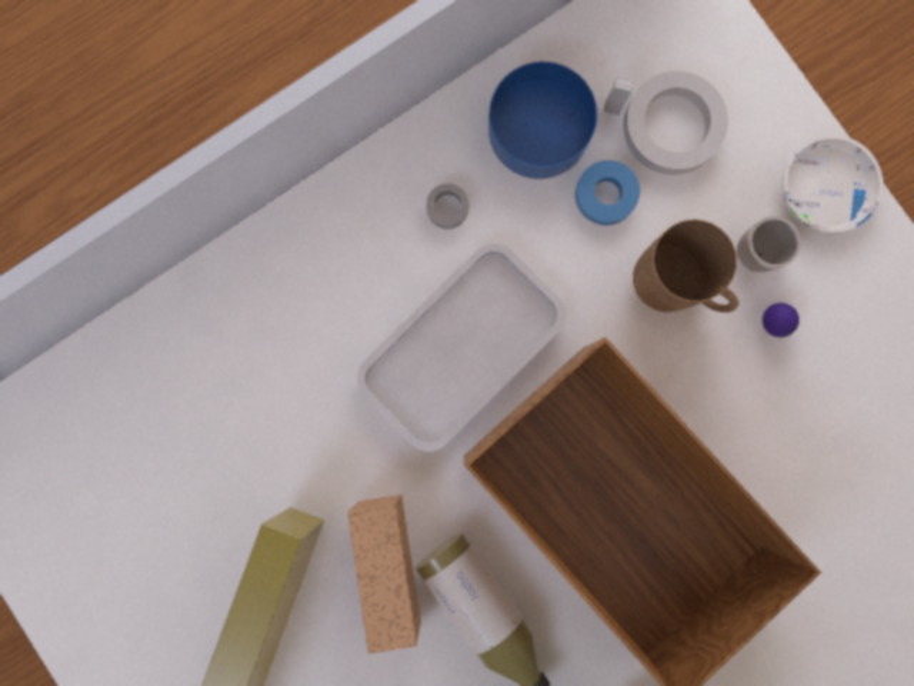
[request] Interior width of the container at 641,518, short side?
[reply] 18 centimeters
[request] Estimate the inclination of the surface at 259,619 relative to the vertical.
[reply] 90°
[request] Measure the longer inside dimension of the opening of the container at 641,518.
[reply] 29 centimeters
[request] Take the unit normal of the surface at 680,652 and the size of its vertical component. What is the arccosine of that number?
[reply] 90°
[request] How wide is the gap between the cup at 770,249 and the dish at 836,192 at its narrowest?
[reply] 2 centimeters
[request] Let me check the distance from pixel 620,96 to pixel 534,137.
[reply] 11 centimeters
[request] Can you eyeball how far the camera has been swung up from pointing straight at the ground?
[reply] 4°
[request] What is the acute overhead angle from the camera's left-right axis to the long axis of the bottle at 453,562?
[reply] 54°
